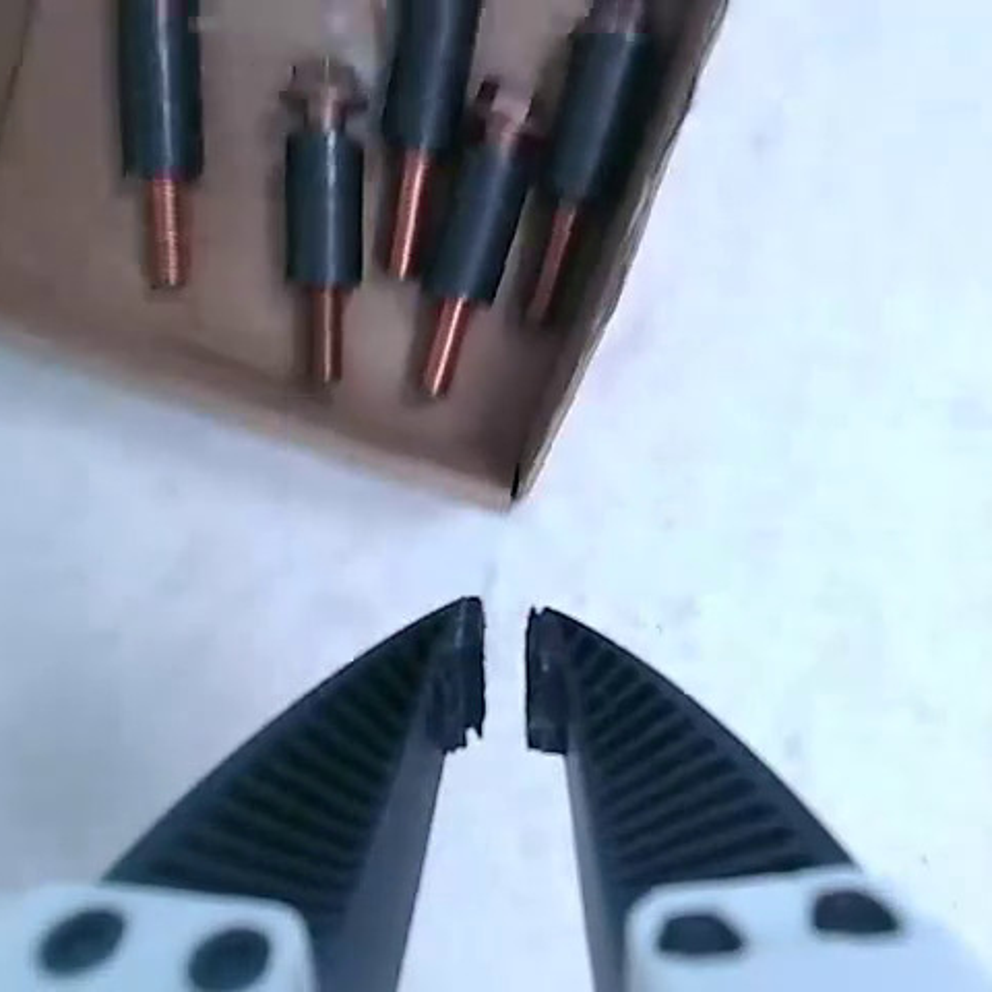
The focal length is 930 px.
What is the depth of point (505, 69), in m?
0.212
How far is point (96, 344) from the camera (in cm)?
21.1
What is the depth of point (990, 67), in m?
0.214
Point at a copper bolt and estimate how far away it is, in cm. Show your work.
Position in the image: (168, 226)
Edge pixels: (167, 178), (167, 288)
Size in pixels = 288 - 178 = 110 px
Actual size ~ 2.4 cm
Distance from the camera = focal length * actual size / size in pixels = 930 * 2.4 / 110 = 20.3 cm
